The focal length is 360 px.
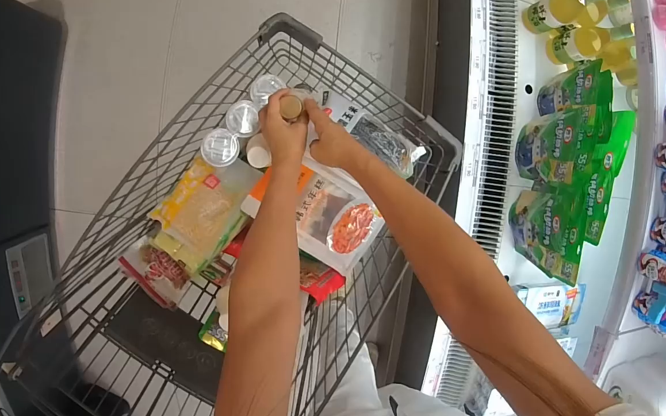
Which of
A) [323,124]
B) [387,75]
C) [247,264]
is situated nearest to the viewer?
[247,264]

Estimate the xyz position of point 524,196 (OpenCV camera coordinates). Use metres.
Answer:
(0.460, -0.024, 0.762)

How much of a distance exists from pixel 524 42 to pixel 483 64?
14.8cm

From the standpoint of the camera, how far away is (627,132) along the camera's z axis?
2.014ft

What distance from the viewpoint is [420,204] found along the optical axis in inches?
14.52

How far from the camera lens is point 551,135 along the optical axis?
0.65 metres

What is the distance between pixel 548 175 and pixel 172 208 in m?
0.77

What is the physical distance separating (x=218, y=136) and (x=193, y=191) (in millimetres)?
118

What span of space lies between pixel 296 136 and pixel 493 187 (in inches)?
20.89

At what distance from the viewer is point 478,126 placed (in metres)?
0.77

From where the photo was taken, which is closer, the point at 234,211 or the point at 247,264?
the point at 247,264

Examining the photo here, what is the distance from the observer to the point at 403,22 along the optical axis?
1142 millimetres

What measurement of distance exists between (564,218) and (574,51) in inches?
16.08

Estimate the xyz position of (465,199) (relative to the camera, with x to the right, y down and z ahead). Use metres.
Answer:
(0.313, -0.020, 0.797)

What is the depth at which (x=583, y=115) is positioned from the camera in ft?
1.95

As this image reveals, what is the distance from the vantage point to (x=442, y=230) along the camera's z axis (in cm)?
33.7

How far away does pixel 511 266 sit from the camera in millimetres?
828

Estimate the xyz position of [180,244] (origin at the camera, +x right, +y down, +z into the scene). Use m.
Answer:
(-0.286, 0.071, 0.621)

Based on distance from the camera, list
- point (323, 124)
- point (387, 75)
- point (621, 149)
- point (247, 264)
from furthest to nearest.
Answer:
1. point (387, 75)
2. point (621, 149)
3. point (323, 124)
4. point (247, 264)

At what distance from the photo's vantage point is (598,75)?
566mm

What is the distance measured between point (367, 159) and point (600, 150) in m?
0.62

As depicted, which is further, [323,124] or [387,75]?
[387,75]

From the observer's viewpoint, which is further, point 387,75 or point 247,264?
point 387,75
